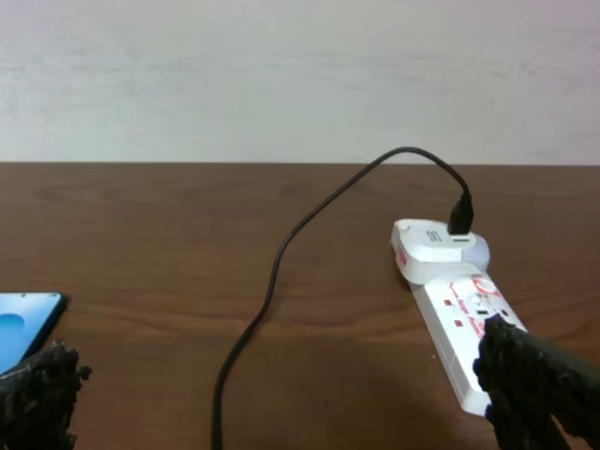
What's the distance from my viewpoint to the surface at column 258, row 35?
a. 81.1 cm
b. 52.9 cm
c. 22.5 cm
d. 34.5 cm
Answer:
b. 52.9 cm
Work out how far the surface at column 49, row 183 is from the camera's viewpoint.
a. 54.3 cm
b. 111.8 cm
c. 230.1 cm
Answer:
a. 54.3 cm
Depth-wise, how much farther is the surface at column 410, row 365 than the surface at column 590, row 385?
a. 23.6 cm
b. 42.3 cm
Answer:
a. 23.6 cm
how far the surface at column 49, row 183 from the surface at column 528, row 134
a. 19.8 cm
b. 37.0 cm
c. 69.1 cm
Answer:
c. 69.1 cm
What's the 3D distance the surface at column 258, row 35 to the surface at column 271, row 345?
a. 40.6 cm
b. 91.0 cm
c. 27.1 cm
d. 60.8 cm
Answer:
a. 40.6 cm
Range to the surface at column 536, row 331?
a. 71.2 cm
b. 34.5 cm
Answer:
b. 34.5 cm
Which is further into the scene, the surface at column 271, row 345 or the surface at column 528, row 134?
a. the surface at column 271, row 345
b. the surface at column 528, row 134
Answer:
b. the surface at column 528, row 134
